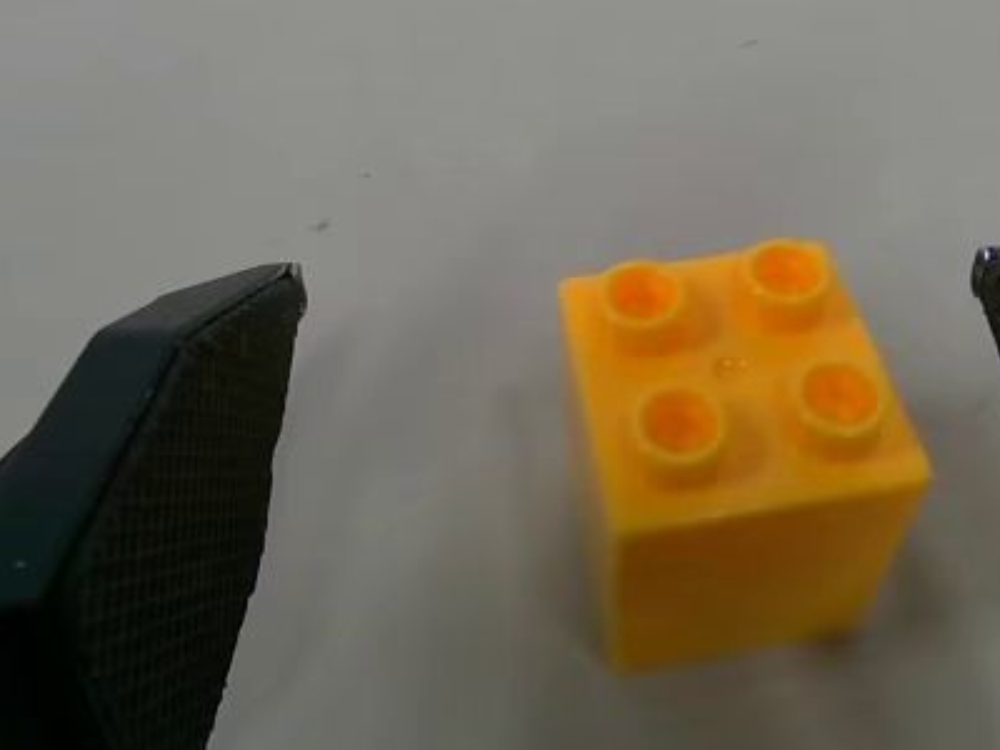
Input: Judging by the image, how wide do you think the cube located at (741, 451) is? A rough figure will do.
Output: 3 centimeters
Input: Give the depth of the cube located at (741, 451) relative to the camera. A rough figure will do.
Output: 9 centimeters
